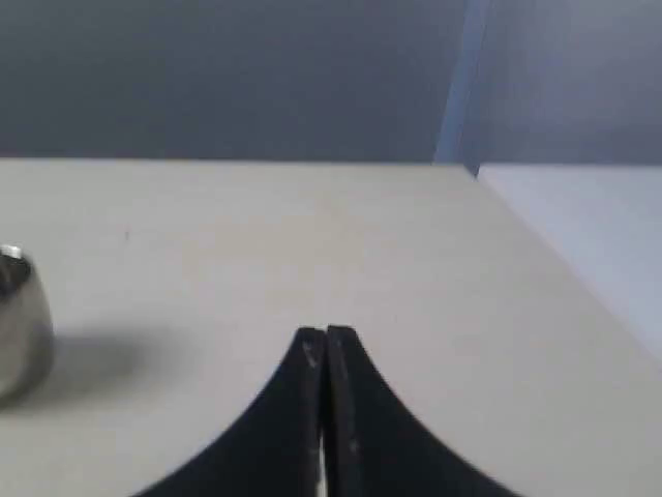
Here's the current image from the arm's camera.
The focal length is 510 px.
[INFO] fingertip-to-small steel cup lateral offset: left by 0.185 m
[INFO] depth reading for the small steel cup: 0.318 m
